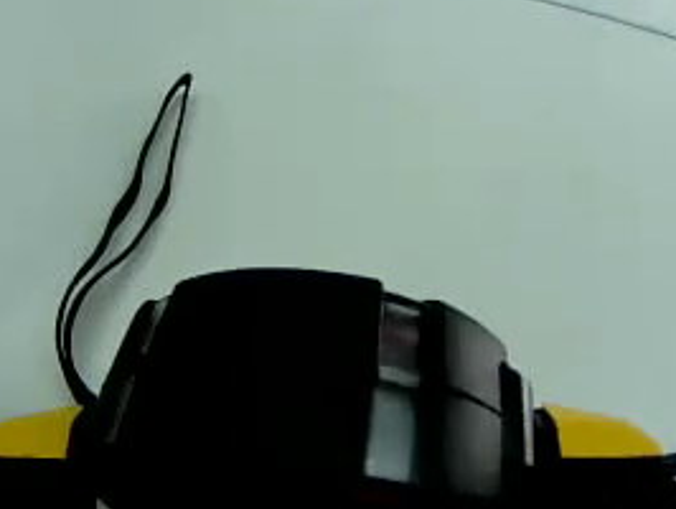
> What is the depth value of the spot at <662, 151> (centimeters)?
Approx. 26.3 cm.
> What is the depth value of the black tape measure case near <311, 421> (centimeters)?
Approx. 7.0 cm.
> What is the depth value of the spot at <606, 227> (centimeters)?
Approx. 21.9 cm.
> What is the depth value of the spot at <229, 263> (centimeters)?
Approx. 18.7 cm.
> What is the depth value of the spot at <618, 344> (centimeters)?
Approx. 18.0 cm.
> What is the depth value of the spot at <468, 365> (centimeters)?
Approx. 8.4 cm.
